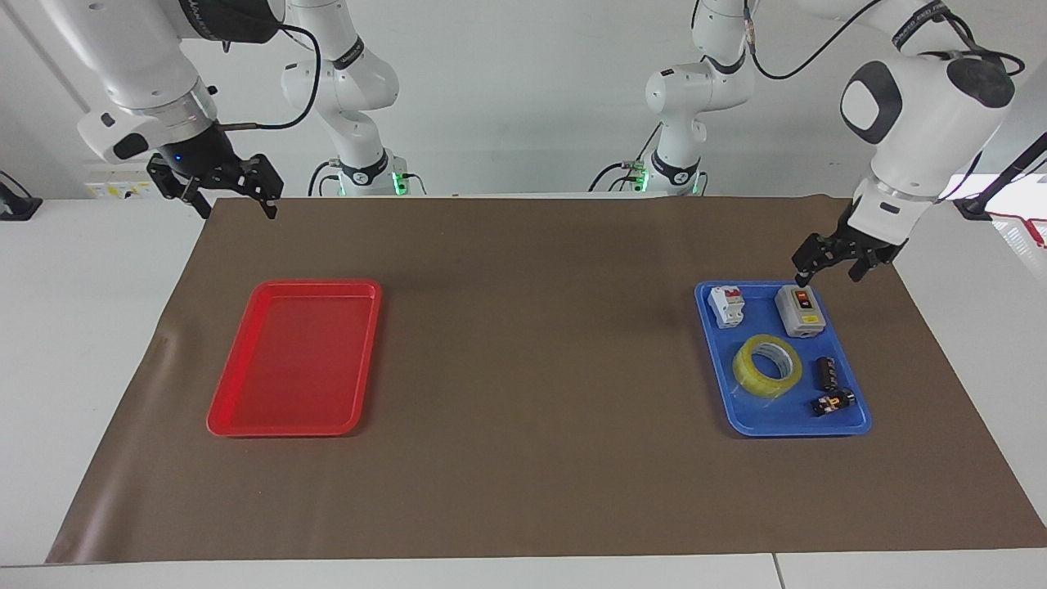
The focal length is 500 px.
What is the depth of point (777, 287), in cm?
106.1
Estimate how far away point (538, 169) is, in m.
1.971
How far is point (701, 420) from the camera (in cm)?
92.1
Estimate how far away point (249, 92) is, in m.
1.655
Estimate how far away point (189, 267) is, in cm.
110.2
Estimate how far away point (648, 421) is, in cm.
91.8
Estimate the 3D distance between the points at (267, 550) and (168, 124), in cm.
63.0
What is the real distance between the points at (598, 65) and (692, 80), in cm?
60.5
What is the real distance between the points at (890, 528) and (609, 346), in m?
0.543
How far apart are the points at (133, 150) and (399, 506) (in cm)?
61.6
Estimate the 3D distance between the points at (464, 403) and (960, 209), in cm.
132.8
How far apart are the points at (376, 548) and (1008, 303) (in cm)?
138.8
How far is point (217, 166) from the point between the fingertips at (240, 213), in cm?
12.3
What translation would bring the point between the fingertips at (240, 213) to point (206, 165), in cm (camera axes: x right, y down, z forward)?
2.9, -3.6, -12.1
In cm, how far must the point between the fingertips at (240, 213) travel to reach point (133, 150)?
19.1
